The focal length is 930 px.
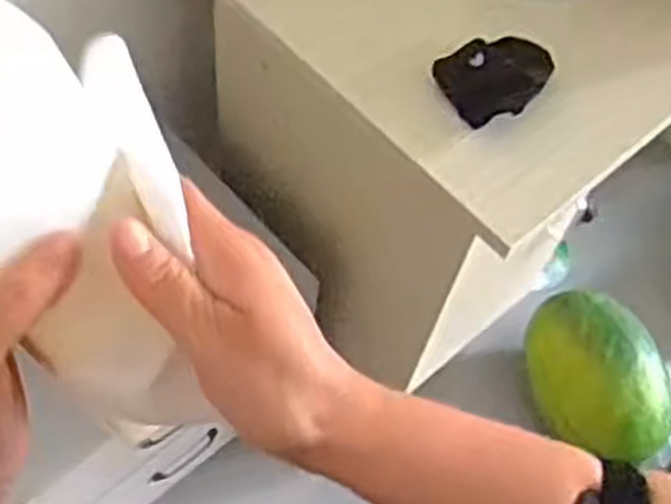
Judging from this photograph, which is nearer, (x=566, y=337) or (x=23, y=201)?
(x=23, y=201)

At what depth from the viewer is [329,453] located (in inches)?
13.98

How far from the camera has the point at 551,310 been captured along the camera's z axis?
1.481 m

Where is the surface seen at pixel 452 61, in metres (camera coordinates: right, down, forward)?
(0.117, -0.194, 0.985)

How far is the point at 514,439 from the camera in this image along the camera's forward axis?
0.364 m

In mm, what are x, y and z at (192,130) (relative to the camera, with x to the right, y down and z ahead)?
(-190, -160, 1234)

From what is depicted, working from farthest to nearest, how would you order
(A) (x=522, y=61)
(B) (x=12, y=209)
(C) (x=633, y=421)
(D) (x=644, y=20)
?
1. (C) (x=633, y=421)
2. (D) (x=644, y=20)
3. (A) (x=522, y=61)
4. (B) (x=12, y=209)

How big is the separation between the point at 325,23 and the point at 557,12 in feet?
0.927

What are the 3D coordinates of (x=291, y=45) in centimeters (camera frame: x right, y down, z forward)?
(-5.8, -26.5, 122.3)

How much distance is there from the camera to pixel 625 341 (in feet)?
4.825

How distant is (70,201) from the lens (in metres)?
0.355

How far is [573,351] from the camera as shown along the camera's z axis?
55.26 inches

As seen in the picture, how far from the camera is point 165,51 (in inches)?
45.93

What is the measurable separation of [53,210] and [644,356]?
1273mm

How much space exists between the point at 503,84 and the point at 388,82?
1.058ft

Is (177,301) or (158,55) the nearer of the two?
(177,301)

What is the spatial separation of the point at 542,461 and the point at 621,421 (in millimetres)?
1104

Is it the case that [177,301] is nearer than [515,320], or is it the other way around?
[177,301]

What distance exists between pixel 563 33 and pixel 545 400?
51.9 cm

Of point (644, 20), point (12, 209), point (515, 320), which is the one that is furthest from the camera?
point (515, 320)

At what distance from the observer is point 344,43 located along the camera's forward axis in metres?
1.233

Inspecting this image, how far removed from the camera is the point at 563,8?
1.172 meters
